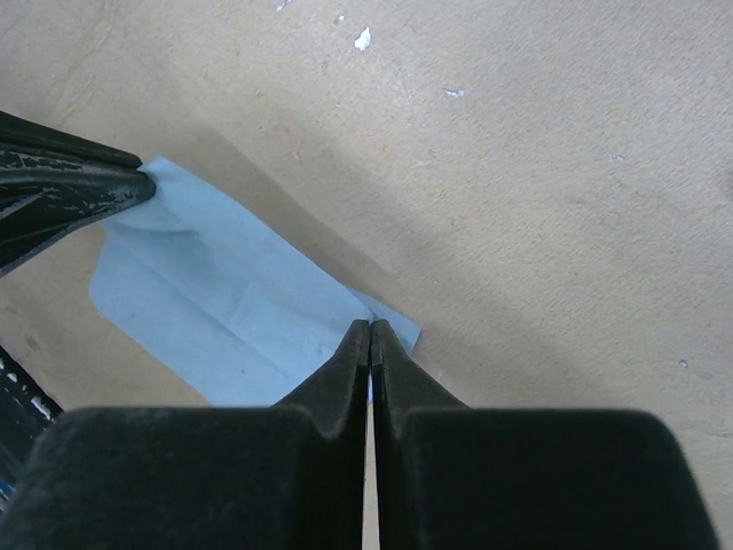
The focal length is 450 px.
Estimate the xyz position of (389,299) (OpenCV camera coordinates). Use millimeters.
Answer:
(6, 7, 170)

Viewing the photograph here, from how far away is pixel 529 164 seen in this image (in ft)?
0.48

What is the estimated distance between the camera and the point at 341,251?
171 mm

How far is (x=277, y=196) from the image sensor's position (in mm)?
174

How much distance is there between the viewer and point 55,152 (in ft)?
0.44

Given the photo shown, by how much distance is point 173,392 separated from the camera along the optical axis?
0.21m

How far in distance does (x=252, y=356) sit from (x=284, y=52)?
120 millimetres

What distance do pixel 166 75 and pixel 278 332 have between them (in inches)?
4.39

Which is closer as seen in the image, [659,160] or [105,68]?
[659,160]

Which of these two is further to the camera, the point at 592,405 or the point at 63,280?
the point at 63,280

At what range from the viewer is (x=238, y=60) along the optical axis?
0.546 feet

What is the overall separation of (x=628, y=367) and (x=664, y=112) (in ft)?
0.27

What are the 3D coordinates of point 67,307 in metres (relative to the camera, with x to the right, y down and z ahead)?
(-0.148, 0.013, 0.215)

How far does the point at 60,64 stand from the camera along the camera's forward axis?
0.19 metres

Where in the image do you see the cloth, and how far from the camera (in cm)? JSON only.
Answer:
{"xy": [218, 309], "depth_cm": 19.1}

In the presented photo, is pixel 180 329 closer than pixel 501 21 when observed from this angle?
No

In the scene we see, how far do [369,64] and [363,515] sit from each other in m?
0.14

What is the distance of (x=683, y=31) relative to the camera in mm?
129
